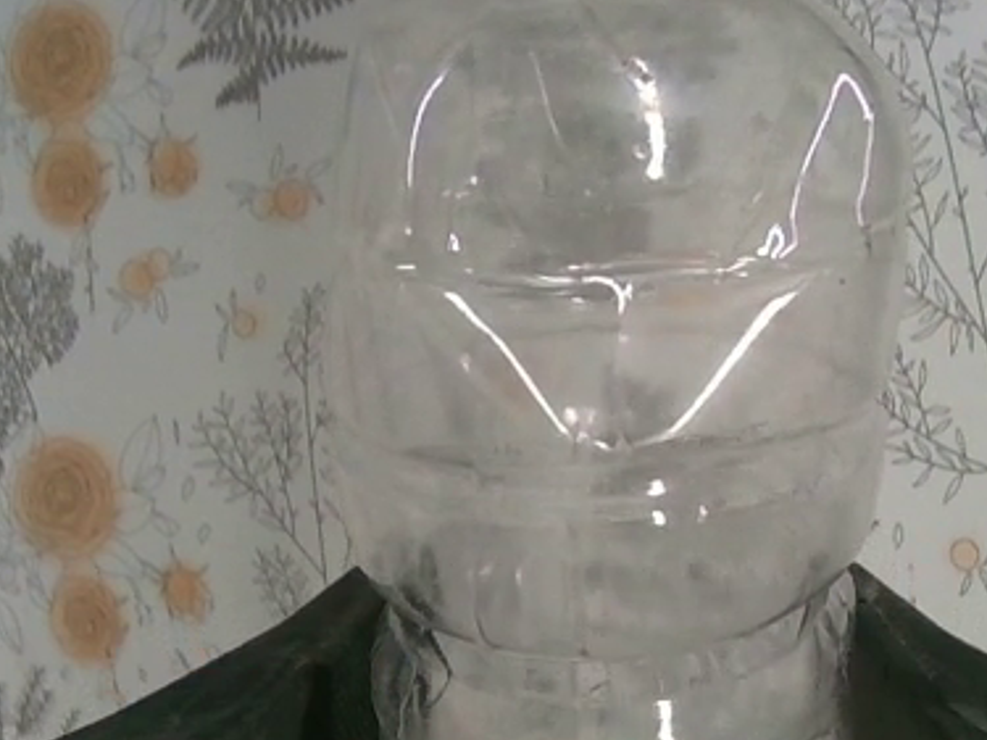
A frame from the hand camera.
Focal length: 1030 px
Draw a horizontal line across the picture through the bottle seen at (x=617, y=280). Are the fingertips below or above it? below
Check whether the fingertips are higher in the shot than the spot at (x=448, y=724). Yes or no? yes
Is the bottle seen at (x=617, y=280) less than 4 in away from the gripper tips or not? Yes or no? yes
